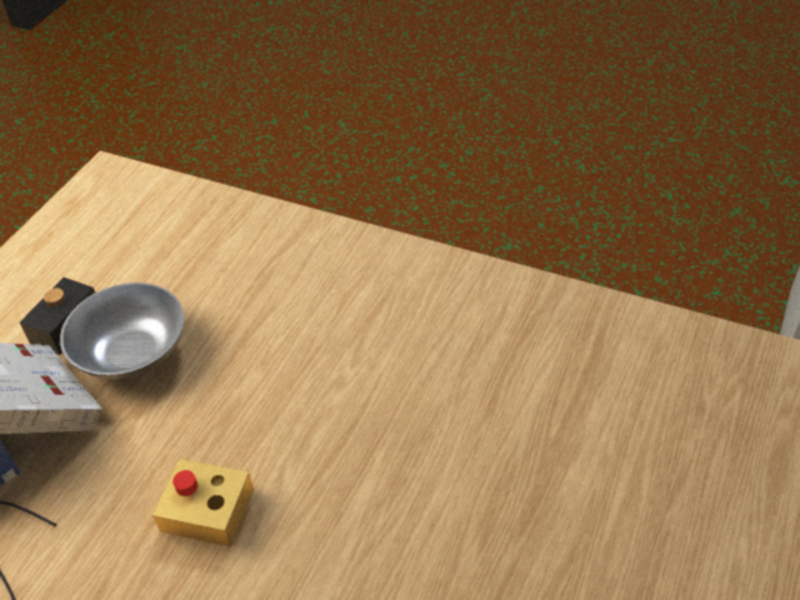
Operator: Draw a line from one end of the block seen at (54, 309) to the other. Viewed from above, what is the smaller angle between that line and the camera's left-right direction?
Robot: 64°.
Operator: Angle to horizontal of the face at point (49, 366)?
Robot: 42°.
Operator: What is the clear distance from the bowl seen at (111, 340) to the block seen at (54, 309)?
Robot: 7 mm.
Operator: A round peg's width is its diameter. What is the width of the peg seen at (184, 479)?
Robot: 24 mm.
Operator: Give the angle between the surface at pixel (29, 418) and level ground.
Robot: 90°.
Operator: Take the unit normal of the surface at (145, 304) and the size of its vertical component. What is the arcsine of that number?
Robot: 39°.
